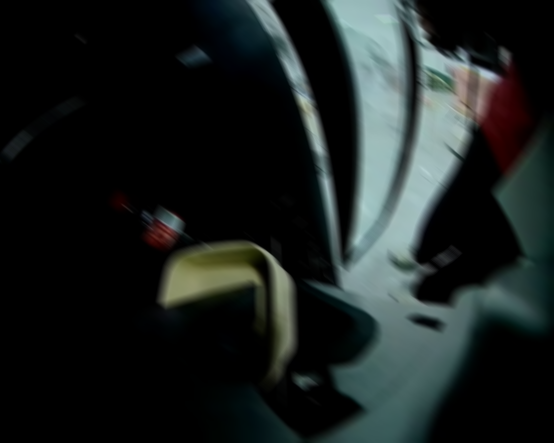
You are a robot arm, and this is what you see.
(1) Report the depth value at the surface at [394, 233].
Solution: About 67.8 cm.
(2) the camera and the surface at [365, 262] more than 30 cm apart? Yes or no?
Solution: Yes
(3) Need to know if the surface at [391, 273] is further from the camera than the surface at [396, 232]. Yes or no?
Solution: No
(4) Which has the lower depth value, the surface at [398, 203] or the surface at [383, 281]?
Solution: The surface at [383, 281].
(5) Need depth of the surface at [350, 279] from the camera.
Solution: 65.3 cm from the camera.
